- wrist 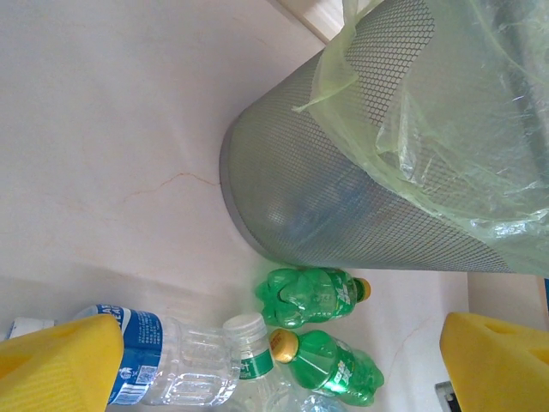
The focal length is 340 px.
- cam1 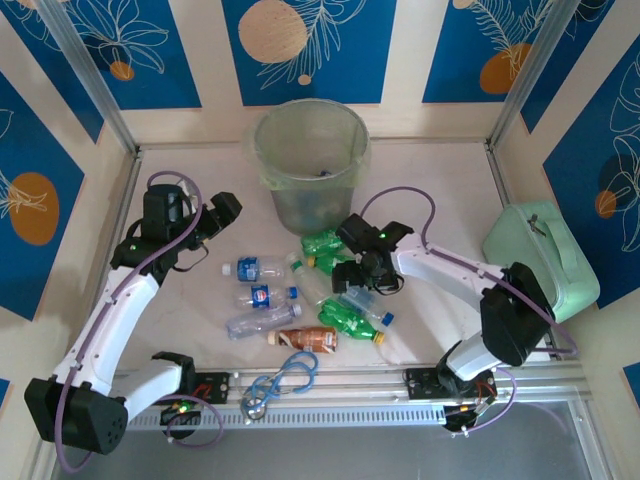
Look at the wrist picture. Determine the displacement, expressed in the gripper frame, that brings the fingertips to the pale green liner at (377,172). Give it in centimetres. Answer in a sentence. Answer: For the jaws to reach the pale green liner at (377,172), they need to travel 6cm right, 0cm up and 13cm forward.
